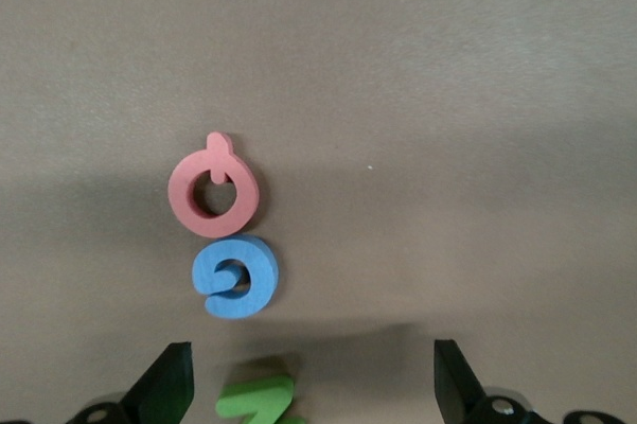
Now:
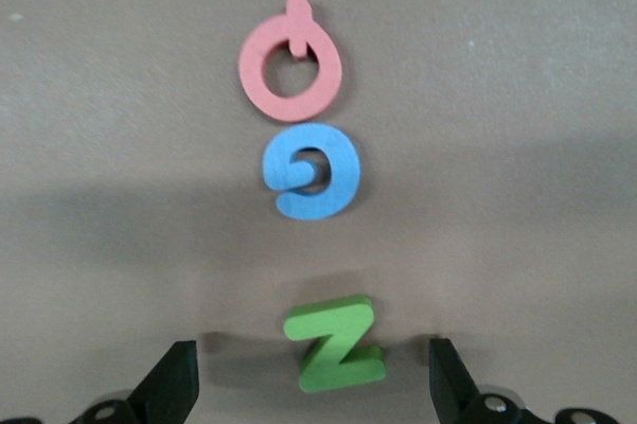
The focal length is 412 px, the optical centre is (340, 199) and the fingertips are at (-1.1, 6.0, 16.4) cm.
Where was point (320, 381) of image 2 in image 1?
out of view
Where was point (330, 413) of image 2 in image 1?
out of view
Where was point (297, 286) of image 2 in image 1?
[228, 369]
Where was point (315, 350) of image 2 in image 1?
out of view
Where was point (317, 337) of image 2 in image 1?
[244, 414]
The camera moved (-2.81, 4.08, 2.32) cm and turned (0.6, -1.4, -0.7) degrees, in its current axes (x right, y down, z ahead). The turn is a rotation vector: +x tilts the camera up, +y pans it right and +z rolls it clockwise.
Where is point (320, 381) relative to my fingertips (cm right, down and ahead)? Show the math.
Match in image 1: out of view, so can't triangulate
Depth ≈ 14.4 cm
Right of the camera = (x − centre x) × depth / focal length = (320 − 340) × 14.4 / 412 = -0.7 cm
Down from the camera = (y − centre y) × depth / focal length = (381 − 199) × 14.4 / 412 = 6.4 cm
From the fingertips = (right, down, depth) − fingertips = (-0.7, 6.4, 14.4) − (-1.1, 6.0, 16.4) = (0.4, 0.4, -2.0) cm
Would the fingertips close on that exact spot? yes
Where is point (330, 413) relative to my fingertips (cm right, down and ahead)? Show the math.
Match in image 1: out of view, so can't triangulate
Depth ≈ 15.4 cm
Right of the camera = (x − centre x) × depth / focal length = (330 − 340) × 15.4 / 412 = -0.4 cm
Down from the camera = (y − centre y) × depth / focal length = (413 − 199) × 15.4 / 412 = 8.0 cm
From the fingertips = (right, down, depth) − fingertips = (-0.4, 8.0, 15.4) − (-1.1, 6.0, 16.4) = (0.7, 2.0, -1.0) cm
Would the fingertips close on that exact spot? no
